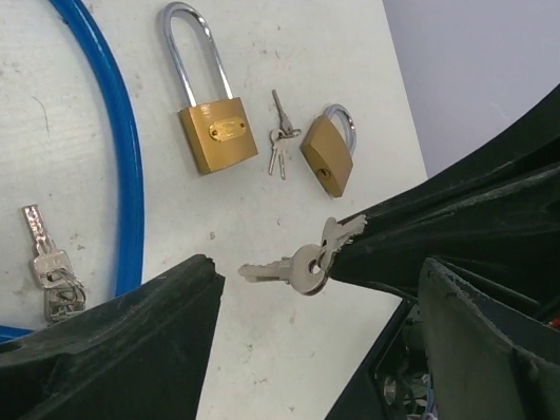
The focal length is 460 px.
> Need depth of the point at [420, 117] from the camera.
Approximately 73.9 cm.
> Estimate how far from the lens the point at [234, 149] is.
The camera is 33.4 cm from the point at [234, 149].
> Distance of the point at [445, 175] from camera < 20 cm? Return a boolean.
True
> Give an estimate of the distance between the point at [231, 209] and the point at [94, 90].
Best guess: 12.1 cm.
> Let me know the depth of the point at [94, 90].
It's roughly 26.9 cm from the lens.
